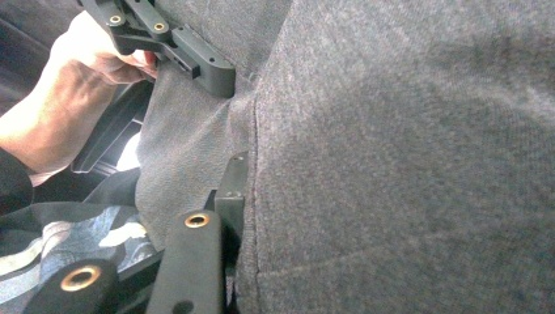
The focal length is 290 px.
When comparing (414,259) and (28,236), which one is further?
(28,236)

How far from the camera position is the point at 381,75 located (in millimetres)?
67

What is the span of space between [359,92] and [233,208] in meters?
0.047

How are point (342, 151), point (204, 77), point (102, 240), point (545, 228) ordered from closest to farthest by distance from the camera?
point (545, 228) → point (342, 151) → point (204, 77) → point (102, 240)

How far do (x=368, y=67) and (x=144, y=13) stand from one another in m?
0.151

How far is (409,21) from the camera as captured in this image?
2.73 inches

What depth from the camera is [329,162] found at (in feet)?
0.226

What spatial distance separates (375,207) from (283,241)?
0.073 ft

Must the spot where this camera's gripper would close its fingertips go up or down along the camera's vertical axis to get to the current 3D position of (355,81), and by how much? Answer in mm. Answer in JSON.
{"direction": "up", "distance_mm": 25}

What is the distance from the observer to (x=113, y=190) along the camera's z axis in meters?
0.299

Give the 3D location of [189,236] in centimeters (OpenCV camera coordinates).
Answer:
(-2.2, 2.0, 7.1)

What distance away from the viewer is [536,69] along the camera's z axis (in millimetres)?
56

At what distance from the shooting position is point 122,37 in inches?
6.35

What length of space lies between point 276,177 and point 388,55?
4.1 cm

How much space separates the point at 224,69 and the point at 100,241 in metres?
0.181

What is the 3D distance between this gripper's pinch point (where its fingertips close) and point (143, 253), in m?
0.161

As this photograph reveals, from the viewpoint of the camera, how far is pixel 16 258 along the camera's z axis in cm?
23.2

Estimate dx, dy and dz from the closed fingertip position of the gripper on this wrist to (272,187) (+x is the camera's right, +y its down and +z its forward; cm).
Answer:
(-1.0, 0.2, -3.7)

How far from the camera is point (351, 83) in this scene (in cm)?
7.1

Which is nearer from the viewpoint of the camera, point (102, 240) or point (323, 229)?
point (323, 229)

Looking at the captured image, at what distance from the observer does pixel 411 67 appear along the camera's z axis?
0.209 feet

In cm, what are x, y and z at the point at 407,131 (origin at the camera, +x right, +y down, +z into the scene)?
(2.8, -0.5, 6.1)

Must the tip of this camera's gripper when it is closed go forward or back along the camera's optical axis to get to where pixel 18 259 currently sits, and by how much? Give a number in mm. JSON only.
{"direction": "forward", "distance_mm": 119}

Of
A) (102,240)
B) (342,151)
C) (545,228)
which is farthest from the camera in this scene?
(102,240)

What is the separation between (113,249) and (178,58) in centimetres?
15.8

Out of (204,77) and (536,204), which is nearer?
(536,204)

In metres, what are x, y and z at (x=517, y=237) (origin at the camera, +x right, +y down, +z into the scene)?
(0.041, 0.014, 0.048)
